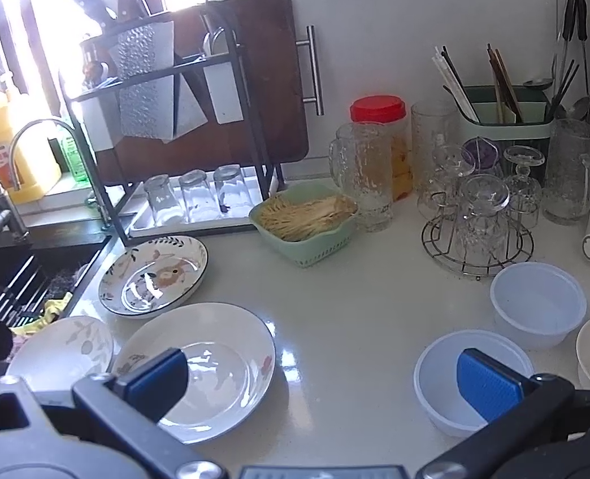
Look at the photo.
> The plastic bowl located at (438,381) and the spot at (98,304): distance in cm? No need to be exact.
51 centimetres
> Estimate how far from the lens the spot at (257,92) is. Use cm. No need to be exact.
66 centimetres
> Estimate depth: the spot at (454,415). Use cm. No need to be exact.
36 centimetres
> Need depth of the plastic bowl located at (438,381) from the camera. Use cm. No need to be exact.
39 centimetres
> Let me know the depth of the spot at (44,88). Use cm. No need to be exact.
88 centimetres
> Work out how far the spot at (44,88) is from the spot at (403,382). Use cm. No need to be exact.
104 centimetres
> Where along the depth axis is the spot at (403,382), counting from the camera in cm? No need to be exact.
41 centimetres
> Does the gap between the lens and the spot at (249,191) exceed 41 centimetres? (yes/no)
Yes
